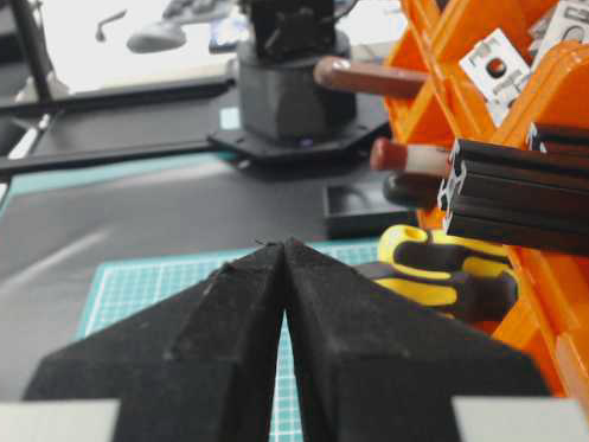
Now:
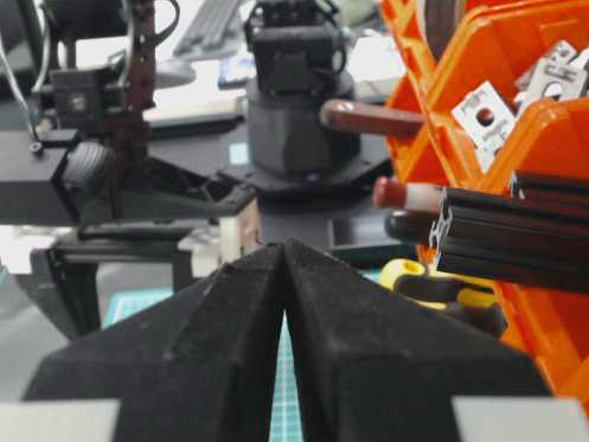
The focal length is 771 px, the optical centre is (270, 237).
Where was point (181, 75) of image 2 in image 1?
[172, 38]
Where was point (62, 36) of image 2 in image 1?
moved
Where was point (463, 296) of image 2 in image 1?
[470, 265]
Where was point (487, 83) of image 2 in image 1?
[499, 31]
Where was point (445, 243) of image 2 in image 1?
[456, 203]
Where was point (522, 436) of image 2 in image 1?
on the gripper
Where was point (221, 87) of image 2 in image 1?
[211, 50]
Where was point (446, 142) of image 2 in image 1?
[453, 96]
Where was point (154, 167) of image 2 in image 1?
moved
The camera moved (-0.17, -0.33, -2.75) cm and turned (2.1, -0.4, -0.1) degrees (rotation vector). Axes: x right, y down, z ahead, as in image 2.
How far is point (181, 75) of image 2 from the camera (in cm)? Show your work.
Same point in image 1: (172, 38)
Lens distortion: small
With the camera's turn undone = (172, 38) rotated by (-2.1, 0.4, 0.1) degrees = (179, 68)
Shift in y = 68 - 75 = -7 px, too small to triangulate
Estimated depth ≈ 92.0 cm
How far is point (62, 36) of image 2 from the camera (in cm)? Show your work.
Same point in image 1: it moved, so can't triangulate
Estimated depth ≈ 40.0 cm
